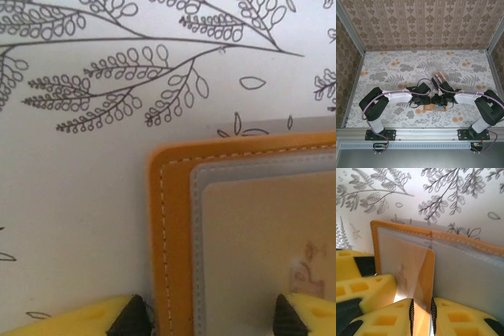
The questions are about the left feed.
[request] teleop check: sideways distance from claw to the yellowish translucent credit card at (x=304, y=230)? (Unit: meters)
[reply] 0.024 meters right.
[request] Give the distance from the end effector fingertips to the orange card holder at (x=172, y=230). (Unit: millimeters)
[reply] Around 24 millimeters.
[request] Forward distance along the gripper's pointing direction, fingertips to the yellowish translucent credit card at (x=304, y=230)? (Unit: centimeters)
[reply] Around 1.1 centimeters.
